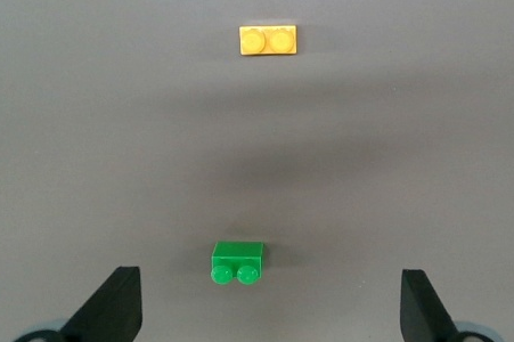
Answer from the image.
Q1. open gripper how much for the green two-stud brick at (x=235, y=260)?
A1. Approximately 6.1 cm.

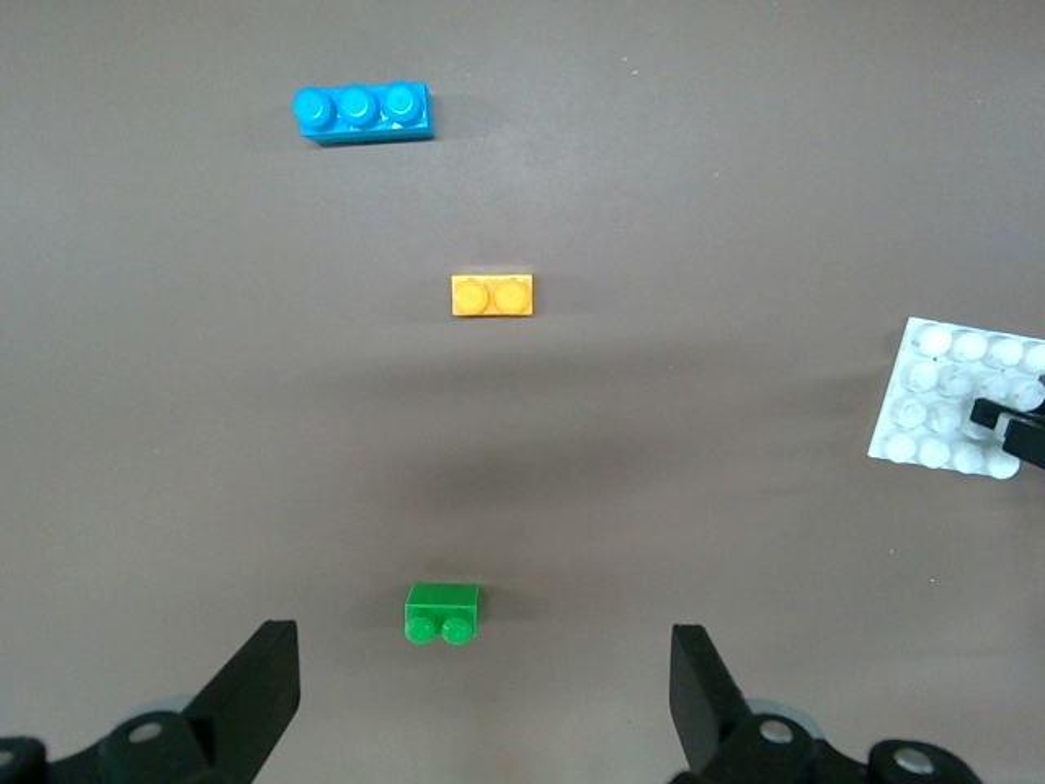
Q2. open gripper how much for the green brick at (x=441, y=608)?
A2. Approximately 6.3 cm.

